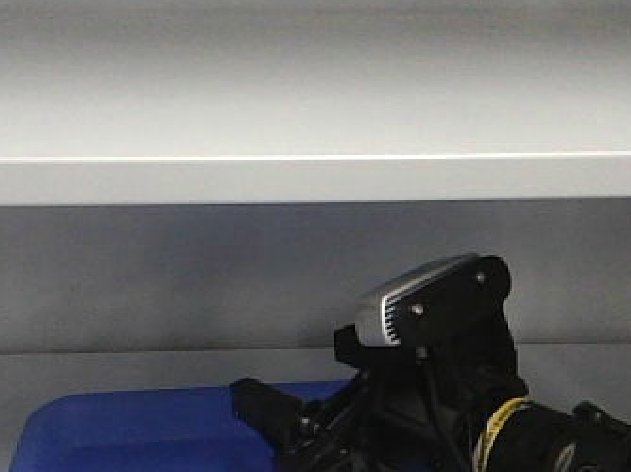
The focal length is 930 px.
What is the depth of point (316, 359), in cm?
78.0
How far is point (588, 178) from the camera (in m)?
0.370
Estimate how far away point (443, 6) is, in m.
0.694
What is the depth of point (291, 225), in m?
0.765
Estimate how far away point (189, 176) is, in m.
0.361
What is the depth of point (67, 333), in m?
0.789
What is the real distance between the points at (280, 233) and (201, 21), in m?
0.178
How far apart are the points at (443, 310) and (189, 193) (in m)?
0.128
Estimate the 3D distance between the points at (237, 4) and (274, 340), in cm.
28.0
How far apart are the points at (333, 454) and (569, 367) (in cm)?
37.4
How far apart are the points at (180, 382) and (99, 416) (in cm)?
10.0
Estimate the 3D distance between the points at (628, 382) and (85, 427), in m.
0.426
